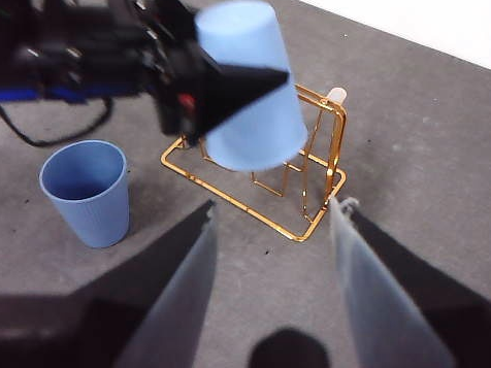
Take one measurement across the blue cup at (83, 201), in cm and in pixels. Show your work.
True size ≈ 11.6 cm
Edge pixels: (81, 141), (86, 244)
Apparent size = √((86 − 81)² + (244 − 141)²) = 103 px
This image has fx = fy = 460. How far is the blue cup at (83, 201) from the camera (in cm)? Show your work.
Distance from the camera = focal length × true size ÷ apparent size = 460 × 11.6 ÷ 103 = 51.8 cm
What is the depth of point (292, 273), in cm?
52.6
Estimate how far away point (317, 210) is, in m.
0.589
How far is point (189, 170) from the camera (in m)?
0.618
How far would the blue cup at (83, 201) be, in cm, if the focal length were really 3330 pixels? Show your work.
Distance from the camera = focal length × true size ÷ apparent size = 3330 × 11.6 ÷ 103 = 375.0 cm
